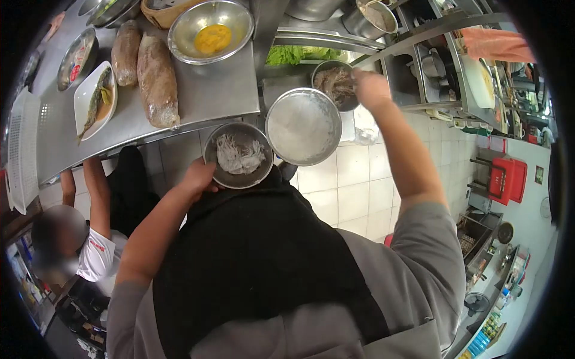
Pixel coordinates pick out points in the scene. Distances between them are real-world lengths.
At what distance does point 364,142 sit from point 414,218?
71.5cm

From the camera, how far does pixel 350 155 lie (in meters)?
1.303

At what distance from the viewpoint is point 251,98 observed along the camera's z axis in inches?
12.47

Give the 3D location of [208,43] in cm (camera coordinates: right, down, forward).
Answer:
(-15.1, -26.8, 26.1)

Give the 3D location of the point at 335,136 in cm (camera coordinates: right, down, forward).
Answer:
(13.0, -11.9, 48.2)

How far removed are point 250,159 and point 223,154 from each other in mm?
76

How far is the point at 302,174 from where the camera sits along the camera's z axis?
1.229 metres

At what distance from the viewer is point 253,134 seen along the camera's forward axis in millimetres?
493

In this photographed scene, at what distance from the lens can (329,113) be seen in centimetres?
49.0

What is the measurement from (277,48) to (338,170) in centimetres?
100.7

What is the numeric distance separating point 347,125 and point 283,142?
23.6cm

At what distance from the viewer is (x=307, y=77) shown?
540 mm

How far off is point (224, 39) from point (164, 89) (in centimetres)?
15.7

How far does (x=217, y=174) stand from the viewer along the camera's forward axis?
0.471m

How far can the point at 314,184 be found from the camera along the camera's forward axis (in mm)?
1272

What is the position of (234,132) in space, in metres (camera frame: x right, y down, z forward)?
(-0.144, -0.130, 0.478)

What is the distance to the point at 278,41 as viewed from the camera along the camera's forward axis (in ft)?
1.080

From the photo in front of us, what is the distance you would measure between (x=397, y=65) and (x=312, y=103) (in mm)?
1143
